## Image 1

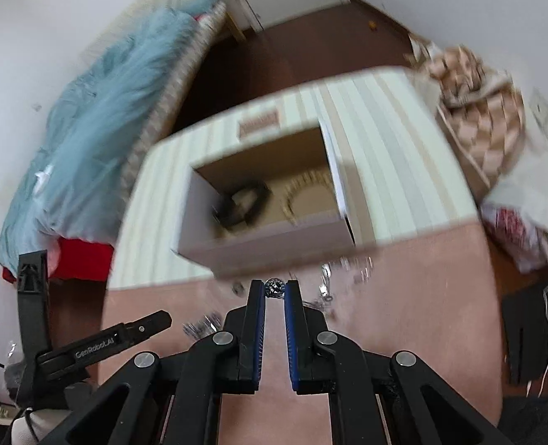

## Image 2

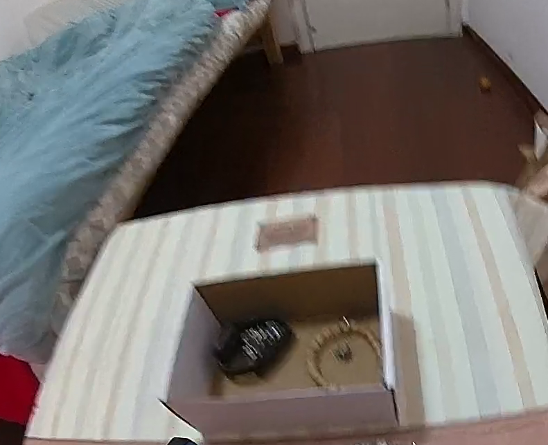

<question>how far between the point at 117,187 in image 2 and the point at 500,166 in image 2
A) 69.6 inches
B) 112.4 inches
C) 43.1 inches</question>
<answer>C</answer>
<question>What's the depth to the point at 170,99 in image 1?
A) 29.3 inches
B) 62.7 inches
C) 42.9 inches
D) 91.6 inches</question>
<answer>A</answer>
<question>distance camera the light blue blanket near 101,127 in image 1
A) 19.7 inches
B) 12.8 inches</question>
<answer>A</answer>
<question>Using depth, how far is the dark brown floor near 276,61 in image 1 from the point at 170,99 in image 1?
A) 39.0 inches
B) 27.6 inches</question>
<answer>A</answer>
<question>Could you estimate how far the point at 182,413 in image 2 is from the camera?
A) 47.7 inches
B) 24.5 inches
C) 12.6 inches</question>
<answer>C</answer>
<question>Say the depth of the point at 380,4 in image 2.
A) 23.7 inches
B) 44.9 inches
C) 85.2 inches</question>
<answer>C</answer>
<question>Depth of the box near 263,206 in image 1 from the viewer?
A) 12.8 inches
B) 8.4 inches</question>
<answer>A</answer>
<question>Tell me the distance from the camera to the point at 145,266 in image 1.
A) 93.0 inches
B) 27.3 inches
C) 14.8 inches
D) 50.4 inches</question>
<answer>C</answer>
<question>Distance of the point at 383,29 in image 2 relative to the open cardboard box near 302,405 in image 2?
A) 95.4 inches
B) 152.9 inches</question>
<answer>A</answer>
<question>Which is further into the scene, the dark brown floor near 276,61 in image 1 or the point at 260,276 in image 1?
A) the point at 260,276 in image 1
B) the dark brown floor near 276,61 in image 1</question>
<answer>B</answer>
